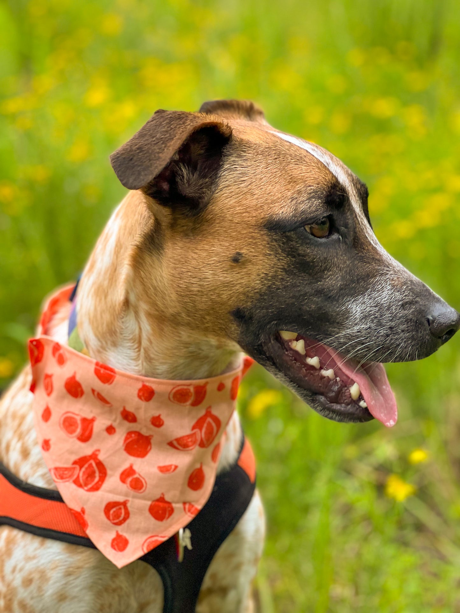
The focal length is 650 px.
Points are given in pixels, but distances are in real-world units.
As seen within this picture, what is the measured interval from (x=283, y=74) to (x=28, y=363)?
463 centimetres

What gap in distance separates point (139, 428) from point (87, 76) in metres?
4.58

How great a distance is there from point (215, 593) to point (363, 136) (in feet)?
13.8

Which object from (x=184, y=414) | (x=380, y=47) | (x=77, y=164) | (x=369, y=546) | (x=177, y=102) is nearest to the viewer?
(x=184, y=414)

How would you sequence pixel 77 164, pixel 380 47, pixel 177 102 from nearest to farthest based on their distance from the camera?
pixel 77 164
pixel 177 102
pixel 380 47

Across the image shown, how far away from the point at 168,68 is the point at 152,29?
6.58ft

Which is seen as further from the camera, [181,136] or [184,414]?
[184,414]

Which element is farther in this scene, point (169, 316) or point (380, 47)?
point (380, 47)

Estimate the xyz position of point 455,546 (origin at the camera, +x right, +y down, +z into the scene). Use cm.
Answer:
(114, 121, 327)

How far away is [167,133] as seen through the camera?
5.53ft

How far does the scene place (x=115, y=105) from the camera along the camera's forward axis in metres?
5.02

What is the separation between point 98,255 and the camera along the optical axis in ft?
6.67

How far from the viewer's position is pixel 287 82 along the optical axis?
579 centimetres

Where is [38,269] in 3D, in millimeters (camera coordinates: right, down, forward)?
(-1128, -220, 3811)

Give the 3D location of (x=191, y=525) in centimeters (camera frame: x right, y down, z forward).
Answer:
(-12, 69, 202)

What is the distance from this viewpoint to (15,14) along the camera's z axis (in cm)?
757

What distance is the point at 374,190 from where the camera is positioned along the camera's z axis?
15.3 ft

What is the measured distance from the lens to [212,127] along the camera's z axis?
1.82m

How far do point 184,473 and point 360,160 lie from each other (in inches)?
139

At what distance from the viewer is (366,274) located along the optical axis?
1.85 m

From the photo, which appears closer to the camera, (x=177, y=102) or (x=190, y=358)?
(x=190, y=358)

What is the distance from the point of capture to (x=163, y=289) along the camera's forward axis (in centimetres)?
183

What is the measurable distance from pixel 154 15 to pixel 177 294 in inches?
295
